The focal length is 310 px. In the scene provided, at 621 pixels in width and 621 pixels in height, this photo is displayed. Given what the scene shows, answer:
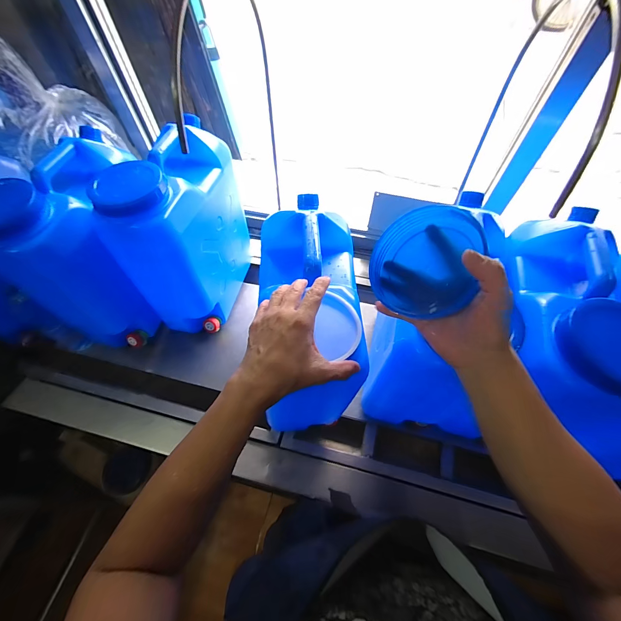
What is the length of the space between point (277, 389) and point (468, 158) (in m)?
2.155

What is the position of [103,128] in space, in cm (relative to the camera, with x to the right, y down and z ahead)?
(-53.4, -46.9, 78.9)

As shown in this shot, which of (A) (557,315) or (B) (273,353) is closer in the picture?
(B) (273,353)

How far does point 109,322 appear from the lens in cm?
73.4

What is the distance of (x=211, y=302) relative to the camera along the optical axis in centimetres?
73.3

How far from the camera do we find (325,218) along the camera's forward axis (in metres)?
0.483

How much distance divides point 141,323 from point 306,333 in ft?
2.147

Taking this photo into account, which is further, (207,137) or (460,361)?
(207,137)

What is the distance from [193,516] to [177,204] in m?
0.484

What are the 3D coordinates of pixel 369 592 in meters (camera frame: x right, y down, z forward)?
(0.046, 0.221, 0.240)

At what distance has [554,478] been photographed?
25.9 centimetres

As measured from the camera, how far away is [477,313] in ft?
0.928

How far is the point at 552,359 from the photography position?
39.4 centimetres

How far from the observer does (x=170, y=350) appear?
867 mm

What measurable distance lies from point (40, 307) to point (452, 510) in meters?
1.019

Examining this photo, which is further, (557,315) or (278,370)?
(557,315)

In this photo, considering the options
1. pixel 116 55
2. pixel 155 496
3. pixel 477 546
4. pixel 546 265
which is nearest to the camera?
pixel 155 496

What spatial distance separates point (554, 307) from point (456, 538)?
53.9cm

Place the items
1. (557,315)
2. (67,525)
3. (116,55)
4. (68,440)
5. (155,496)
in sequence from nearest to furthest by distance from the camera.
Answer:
1. (155,496)
2. (557,315)
3. (116,55)
4. (68,440)
5. (67,525)

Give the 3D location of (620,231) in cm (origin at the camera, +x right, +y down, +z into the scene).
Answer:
(133.2, -34.0, 131.6)

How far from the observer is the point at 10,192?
0.505 meters

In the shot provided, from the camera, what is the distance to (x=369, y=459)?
70.6 cm

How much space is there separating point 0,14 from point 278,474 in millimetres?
1714
